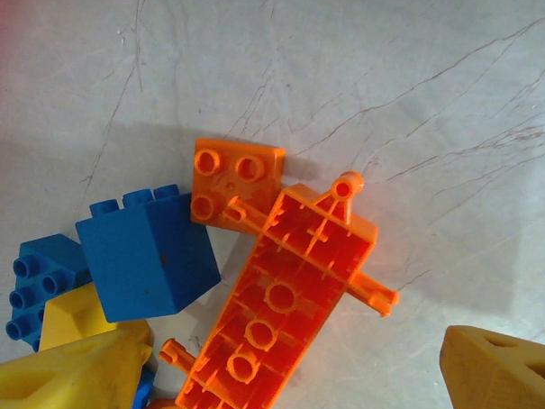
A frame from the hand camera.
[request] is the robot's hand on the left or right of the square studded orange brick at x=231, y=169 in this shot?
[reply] right
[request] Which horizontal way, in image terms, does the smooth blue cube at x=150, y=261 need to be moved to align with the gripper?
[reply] right
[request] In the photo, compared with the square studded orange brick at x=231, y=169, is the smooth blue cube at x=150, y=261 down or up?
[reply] down
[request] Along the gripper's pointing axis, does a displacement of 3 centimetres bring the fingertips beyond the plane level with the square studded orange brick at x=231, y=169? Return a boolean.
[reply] False
